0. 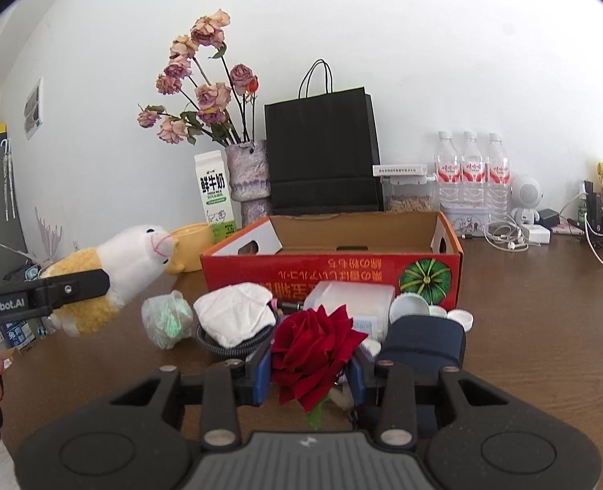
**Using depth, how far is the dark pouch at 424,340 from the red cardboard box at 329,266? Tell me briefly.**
It comes to 14.2 cm.

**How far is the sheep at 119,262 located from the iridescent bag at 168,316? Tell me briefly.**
About 12.9 cm apart.

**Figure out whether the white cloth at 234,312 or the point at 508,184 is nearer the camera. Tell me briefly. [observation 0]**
Going with the white cloth at 234,312.

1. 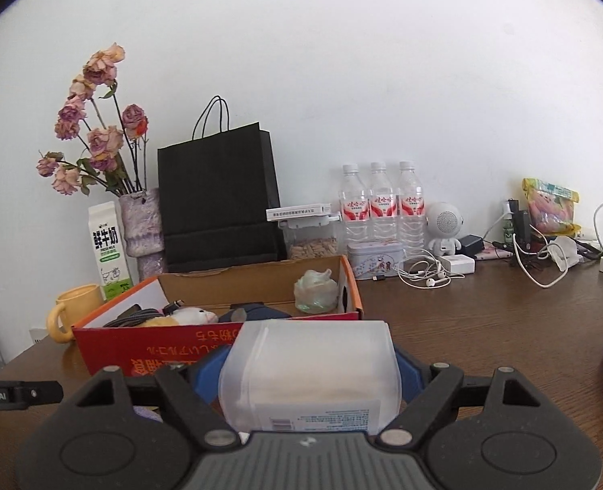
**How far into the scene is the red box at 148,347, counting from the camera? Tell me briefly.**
Roughly 25.9 cm from the viewpoint.

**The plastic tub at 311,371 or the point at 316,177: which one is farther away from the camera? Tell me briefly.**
That would be the point at 316,177.

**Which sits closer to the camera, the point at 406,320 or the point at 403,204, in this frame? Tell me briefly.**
The point at 406,320 is the nearer one.

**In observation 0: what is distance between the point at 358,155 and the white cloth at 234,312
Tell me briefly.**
Roughly 46.0 cm in a straight line.

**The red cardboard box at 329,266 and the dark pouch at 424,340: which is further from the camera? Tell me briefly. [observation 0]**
The red cardboard box is further away.

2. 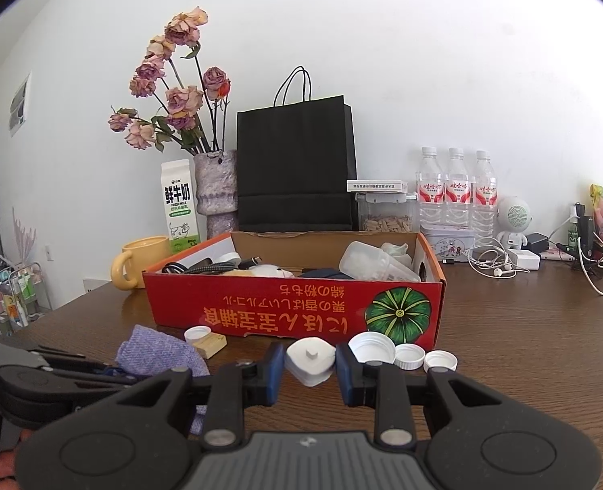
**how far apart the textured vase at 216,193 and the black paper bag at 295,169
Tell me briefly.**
Best guess: 19.4 cm.

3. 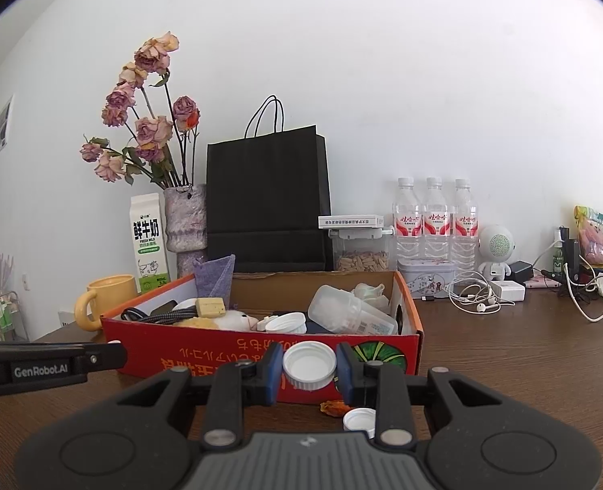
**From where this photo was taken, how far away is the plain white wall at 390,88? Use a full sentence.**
The camera is 60.2 cm from the plain white wall at 390,88.

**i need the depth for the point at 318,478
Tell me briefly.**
That's 4.0 cm.

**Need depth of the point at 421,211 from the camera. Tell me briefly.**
Somewhere near 58.5 cm.

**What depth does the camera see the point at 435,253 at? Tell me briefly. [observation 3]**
It's roughly 57.2 cm from the lens.

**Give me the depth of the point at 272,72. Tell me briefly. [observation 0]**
Estimated at 73.6 cm.

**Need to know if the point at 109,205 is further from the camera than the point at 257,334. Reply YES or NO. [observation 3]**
YES

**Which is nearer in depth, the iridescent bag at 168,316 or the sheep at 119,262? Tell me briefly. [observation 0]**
The sheep is closest.

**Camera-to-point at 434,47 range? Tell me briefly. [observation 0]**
That's 57.2 cm.

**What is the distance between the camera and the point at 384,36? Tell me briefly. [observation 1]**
About 59.9 cm.

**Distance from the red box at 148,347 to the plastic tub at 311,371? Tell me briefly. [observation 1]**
I get 22.6 cm.

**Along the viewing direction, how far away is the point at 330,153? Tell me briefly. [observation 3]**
I'd say 65.3 cm.

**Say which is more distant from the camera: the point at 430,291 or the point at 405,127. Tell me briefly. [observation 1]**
That would be the point at 405,127.

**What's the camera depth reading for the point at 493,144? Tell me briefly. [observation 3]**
The point at 493,144 sits about 55.6 cm away.

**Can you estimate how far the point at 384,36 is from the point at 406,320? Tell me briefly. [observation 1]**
Approximately 66.9 cm.

